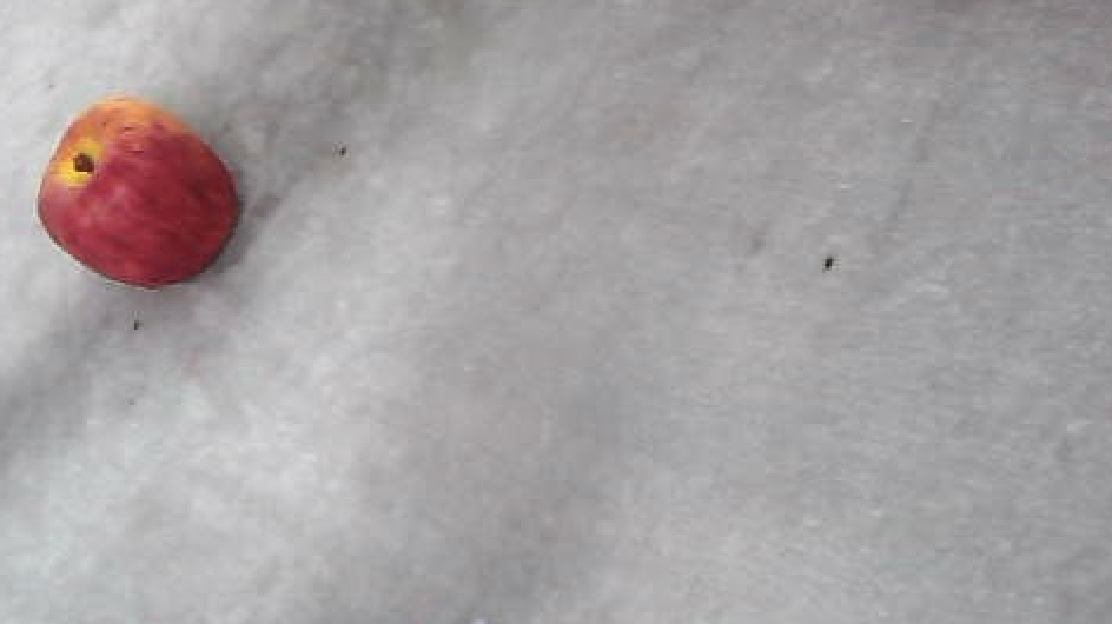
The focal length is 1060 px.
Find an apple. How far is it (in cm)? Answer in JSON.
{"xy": [137, 201], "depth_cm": 41.8}
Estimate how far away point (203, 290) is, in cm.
46.6
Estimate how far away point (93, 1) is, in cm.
57.8
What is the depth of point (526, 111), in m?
0.413
